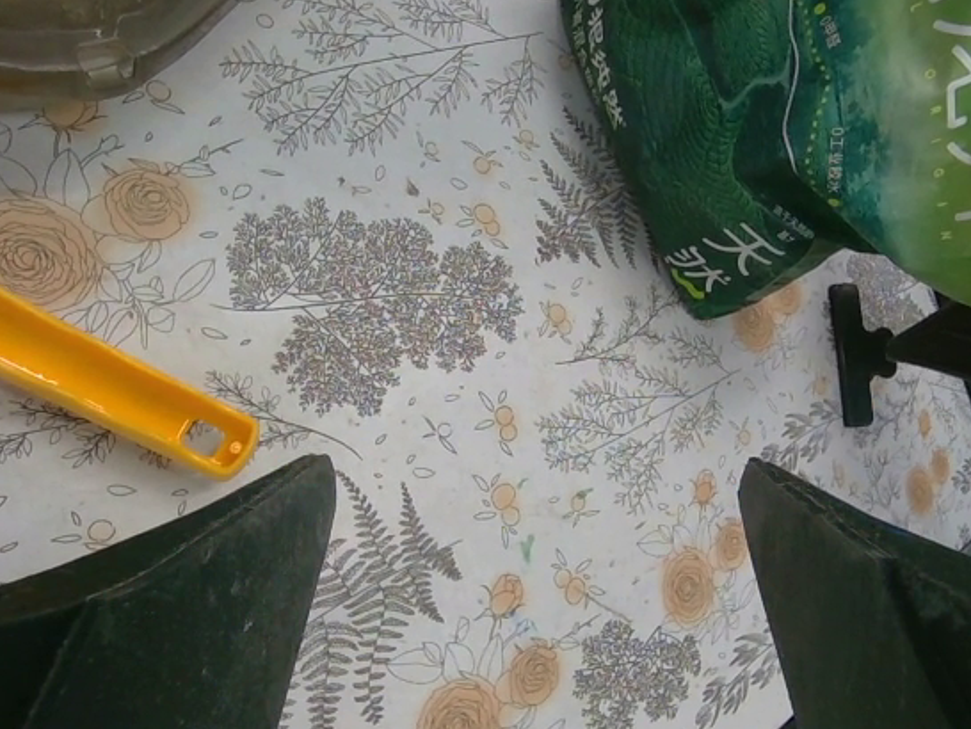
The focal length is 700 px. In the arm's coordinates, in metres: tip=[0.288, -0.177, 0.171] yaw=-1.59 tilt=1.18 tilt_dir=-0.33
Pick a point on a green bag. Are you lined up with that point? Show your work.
Green bag: pixel (801, 109)
Where the gripper would land if lowered vertically: (309, 500)
Error right in the picture ≈ 0.151 m
Error up in the picture ≈ 0.160 m
Picture right, in the arm's axes = (cos(yaw), sin(yaw)) = (cos(-1.59), sin(-1.59)) = (-0.019, -1.000)
Picture up, in the arm's axes = (-sin(yaw), cos(yaw)) = (1.000, -0.019)
Move = error right · picture right + error up · picture up = 0.151 · (-0.019, -1.000) + 0.160 · (1.000, -0.019) = (0.157, -0.154) m
New position = tip + move = (0.288, -0.177) + (0.157, -0.154) = (0.445, -0.331) m
Length of the move = √(0.157² + (-0.154)²) = 0.220 m
Lined up (within 0.02 m)? 0.220 ≥ 0.02, so no
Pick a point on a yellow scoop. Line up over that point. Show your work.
Yellow scoop: pixel (38, 352)
Where the gripper would land if lowered vertically: (309, 500)
Error right in the picture ≈ -0.092 m
Error up in the picture ≈ 0.041 m
Picture right, in the arm's axes = (cos(yaw), sin(yaw)) = (cos(-1.59), sin(-1.59)) = (-0.019, -1.000)
Picture up, in the arm's axes = (-sin(yaw), cos(yaw)) = (1.000, -0.019)
Move = error right · picture right + error up · picture up = -0.092 · (-0.019, -1.000) + 0.041 · (1.000, -0.019) = (0.043, 0.091) m
New position = tip + move = (0.288, -0.177) + (0.043, 0.091) = (0.331, -0.086) m
Length of the move = √(0.043² + 0.091²) = 0.101 m
Already lined up (within 0.02 m)? 0.101 ≥ 0.02, so no
